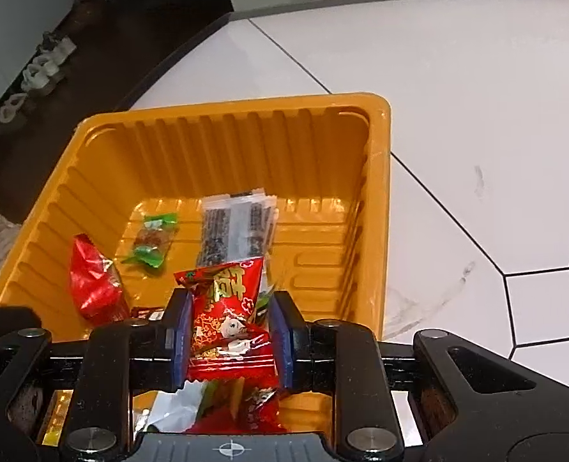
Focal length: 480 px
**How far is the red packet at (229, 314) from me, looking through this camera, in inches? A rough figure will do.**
6 in

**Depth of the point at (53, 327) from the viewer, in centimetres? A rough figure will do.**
27 cm

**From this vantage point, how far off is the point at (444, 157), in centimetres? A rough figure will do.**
32 cm

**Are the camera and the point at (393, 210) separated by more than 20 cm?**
yes

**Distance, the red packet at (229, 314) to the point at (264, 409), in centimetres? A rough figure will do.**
10 cm

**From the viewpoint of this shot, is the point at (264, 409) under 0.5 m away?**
yes

